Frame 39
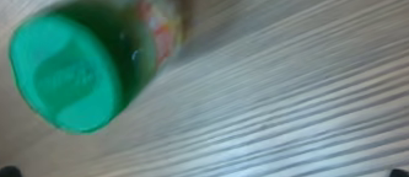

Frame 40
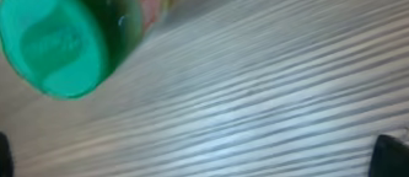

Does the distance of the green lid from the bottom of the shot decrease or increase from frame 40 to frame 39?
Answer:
decrease
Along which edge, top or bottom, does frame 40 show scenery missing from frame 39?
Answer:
bottom
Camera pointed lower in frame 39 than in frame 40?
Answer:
no
